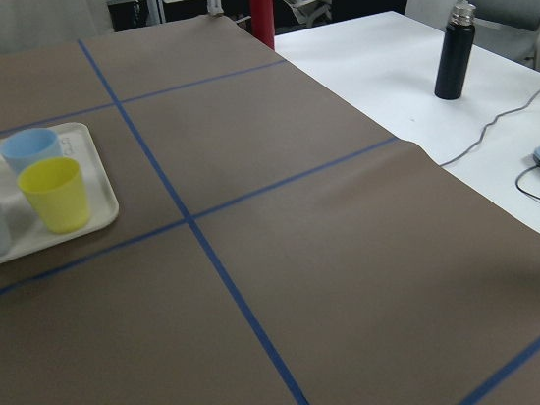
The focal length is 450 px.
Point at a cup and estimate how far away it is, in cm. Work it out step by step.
Position in the image: (51, 184)
Opposite edges: (44, 159), (63, 233)
Size in the image = sqrt((63 - 44)**2 + (233 - 159)**2) = 76 px
Real size ~ 10.3 cm
Depth = focal length * real size / size in the image = 450 * 10.3 / 76 = 61.0 cm
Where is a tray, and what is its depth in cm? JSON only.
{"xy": [31, 237], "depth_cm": 61.9}
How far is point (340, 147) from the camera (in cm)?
79.9
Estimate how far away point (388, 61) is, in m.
1.34
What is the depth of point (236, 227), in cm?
63.8
